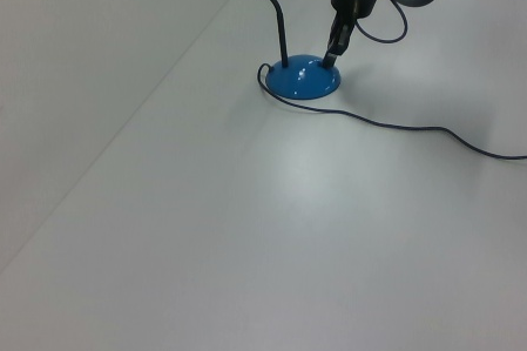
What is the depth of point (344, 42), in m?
1.22
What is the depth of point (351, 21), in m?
1.22
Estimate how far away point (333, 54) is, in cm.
129.7
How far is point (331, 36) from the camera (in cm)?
126.7
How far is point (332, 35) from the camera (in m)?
1.26
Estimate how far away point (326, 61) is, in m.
1.31
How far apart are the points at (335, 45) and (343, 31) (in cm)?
2.8
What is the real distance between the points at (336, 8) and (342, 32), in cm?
4.1
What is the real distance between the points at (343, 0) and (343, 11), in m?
0.02
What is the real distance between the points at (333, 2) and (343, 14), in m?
0.03
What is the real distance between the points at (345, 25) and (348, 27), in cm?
0.6
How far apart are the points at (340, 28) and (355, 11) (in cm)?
4.0
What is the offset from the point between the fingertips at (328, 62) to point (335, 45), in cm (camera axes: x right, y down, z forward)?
-0.1, -2.0, -10.0
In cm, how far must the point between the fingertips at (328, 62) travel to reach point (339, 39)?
10.8
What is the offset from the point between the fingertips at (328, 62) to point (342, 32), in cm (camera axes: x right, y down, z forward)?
1.1, -4.2, -10.2
